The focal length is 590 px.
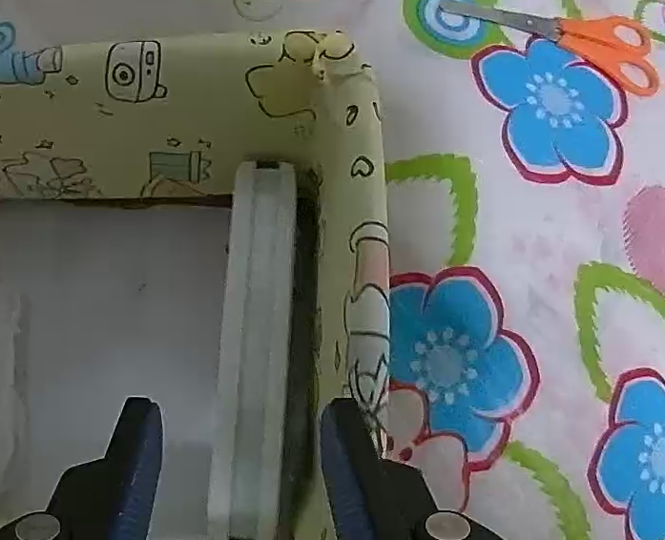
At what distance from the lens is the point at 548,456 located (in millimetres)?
217

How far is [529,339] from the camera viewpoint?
231 millimetres

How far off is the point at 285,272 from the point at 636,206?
17.9 centimetres

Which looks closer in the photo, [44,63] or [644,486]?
[44,63]

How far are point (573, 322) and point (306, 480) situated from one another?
5.26 inches

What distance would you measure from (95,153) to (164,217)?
4.9cm

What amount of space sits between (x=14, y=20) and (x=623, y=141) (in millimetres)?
325

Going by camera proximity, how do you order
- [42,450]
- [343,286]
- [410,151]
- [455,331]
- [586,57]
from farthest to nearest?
[586,57] > [410,151] > [455,331] > [42,450] > [343,286]

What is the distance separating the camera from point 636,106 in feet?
0.889

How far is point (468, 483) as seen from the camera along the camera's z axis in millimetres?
212

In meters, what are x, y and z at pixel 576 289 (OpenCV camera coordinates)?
(0.106, 0.008, 0.238)

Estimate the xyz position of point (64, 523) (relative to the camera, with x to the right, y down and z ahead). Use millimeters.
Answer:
(-38, 37, 73)

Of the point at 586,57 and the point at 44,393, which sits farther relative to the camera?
the point at 586,57

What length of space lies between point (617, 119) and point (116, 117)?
0.774 feet

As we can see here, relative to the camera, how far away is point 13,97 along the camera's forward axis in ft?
0.501

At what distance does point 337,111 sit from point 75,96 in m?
0.077

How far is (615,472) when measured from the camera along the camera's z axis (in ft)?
0.710

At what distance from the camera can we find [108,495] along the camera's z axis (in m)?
0.082

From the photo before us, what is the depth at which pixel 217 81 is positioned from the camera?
6.09 inches

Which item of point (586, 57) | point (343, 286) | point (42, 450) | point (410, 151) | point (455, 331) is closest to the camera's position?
point (343, 286)

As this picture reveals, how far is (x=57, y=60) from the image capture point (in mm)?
145

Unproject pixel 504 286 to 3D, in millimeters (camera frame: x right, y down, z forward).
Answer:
(71, 7, 237)

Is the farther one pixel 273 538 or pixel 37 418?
pixel 37 418
